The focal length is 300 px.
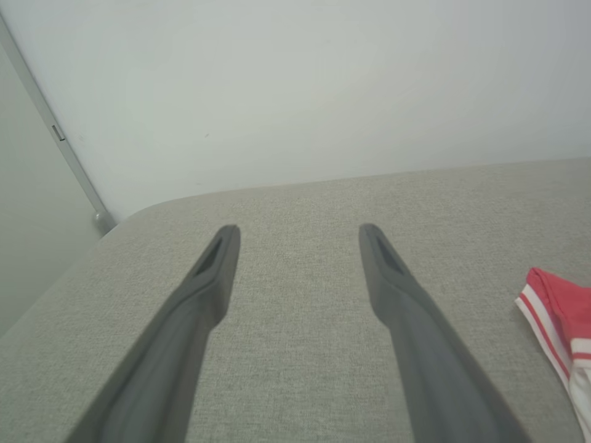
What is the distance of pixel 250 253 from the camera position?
328mm

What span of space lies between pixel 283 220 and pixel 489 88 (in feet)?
1.586

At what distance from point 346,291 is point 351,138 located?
1.469 feet

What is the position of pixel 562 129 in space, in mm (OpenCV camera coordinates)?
(535, -184, 555)

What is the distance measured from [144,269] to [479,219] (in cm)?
36.9

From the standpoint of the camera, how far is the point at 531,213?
297 millimetres

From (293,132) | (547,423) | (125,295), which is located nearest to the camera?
(547,423)

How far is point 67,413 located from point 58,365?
0.183 feet

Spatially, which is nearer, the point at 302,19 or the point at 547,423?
the point at 547,423

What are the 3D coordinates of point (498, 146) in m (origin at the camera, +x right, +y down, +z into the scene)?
(0.422, -0.155, 0.592)

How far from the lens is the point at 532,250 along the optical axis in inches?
10.02

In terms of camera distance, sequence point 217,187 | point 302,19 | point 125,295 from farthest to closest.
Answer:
point 217,187 → point 302,19 → point 125,295

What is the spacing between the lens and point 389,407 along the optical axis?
0.180m

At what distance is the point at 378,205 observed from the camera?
0.367 meters

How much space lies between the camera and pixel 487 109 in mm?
557

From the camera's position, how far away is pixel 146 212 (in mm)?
507

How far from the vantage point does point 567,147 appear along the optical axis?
0.572 m

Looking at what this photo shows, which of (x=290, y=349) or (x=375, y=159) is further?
(x=375, y=159)

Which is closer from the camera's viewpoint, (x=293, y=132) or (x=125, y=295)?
(x=125, y=295)

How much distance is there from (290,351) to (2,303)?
66.0cm

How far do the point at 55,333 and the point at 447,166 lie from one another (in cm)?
69.1

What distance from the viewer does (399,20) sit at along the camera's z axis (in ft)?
1.644

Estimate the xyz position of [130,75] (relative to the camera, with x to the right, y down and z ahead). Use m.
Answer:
(-0.342, -0.304, 0.623)
